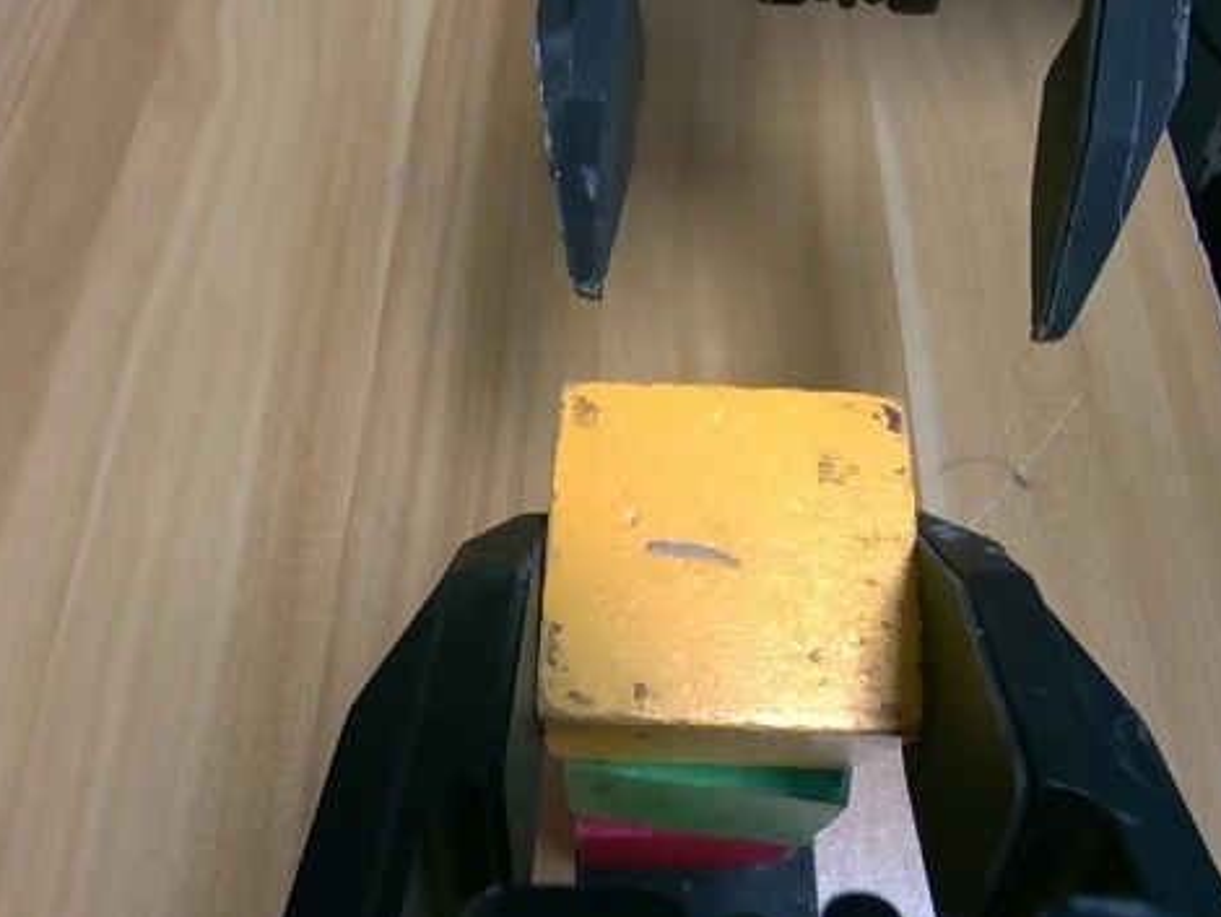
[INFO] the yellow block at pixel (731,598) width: 3.8 cm
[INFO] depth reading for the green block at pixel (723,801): 13.0 cm
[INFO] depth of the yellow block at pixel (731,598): 10.6 cm
